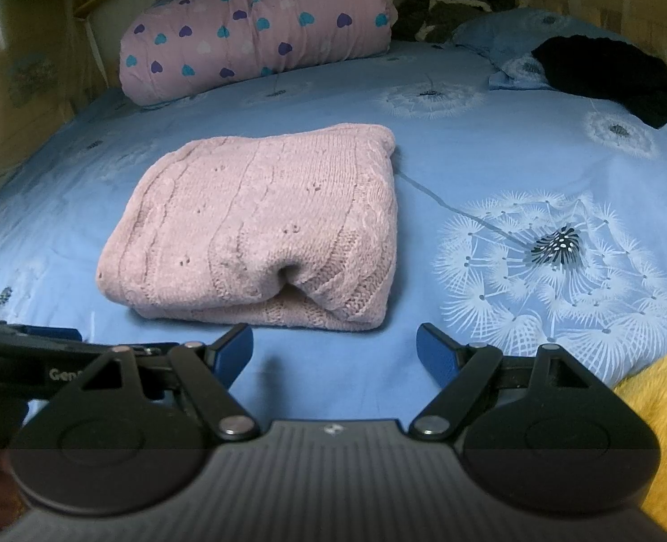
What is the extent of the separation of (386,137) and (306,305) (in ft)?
0.707

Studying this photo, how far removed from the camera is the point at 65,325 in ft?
0.747

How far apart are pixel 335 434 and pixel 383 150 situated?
0.755ft

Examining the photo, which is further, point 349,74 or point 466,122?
point 349,74

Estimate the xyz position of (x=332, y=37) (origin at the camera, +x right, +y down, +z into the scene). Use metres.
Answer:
(-0.003, -0.630, 0.740)

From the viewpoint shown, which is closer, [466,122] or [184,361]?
[184,361]

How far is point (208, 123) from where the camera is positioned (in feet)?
1.904

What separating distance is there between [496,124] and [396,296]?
308 mm

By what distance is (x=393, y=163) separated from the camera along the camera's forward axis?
32.1 centimetres

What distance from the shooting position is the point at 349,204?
18.6 cm

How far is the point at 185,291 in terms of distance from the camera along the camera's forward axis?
0.180m

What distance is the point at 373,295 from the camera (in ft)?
0.550

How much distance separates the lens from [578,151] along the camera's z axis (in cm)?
28.8

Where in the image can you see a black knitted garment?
[608, 77]

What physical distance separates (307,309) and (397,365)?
5.7 cm

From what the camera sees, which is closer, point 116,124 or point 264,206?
point 264,206

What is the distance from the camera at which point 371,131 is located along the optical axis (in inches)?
12.21

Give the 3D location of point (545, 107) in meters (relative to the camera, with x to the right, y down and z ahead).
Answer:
(0.322, -0.242, 0.384)
